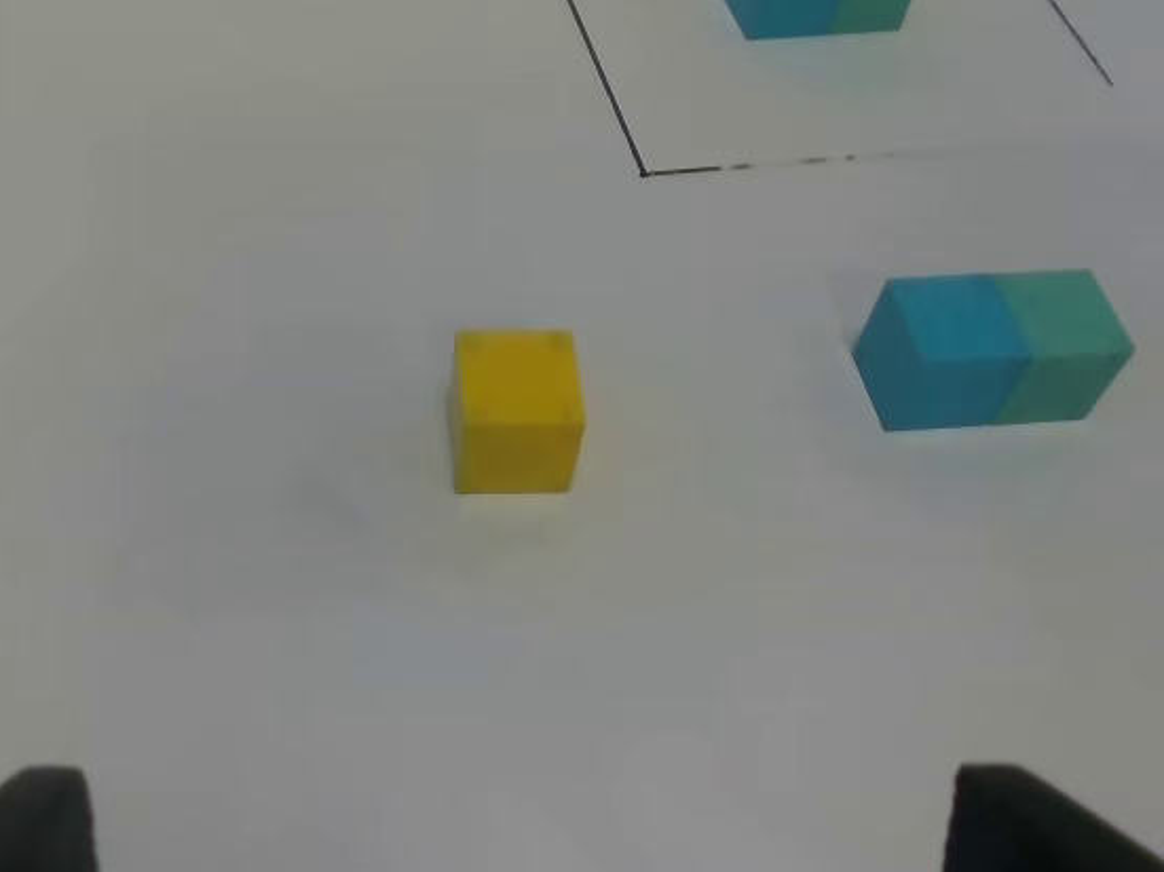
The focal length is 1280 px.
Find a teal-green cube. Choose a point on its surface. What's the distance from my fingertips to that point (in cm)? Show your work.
Where the fingertips would meet: at (534, 807), depth ≈ 12.4 cm
Teal-green cube: at (1067, 319), depth ≈ 46.0 cm
Forward = object depth − fingertip depth = 46.0 − 12.4 = 33.6 cm
Right of the fingertips ≈ 19.9 cm
Down from the fingertips ≈ -9.3 cm
Distance = √(forward² + right² + down²) = √(33.6² + 19.9² + (-9.3)²) = 40.1 cm
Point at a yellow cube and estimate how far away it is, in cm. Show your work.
Pixel: (518, 414)
Opposite edges: (518, 332), (518, 493)
Size in the image = 493 − 332 = 161 px
Physical size ≈ 5.5 cm
Depth = focal length × physical size ÷ size in the image = 1280 × 5.5 ÷ 161 = 43.7 cm
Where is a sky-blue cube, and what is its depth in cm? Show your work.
Pixel: (941, 351)
Opposite edges: (854, 357), (1027, 347)
Size in the image = √((1027 − 854)² + (357 − 347)²) = 173 px
Physical size ≈ 6.2 cm
Depth = focal length × physical size ÷ size in the image = 1280 × 6.2 ÷ 173 = 45.9 cm
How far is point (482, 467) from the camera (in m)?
0.429
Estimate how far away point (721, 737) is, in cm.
39.4
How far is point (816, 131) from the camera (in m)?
0.574
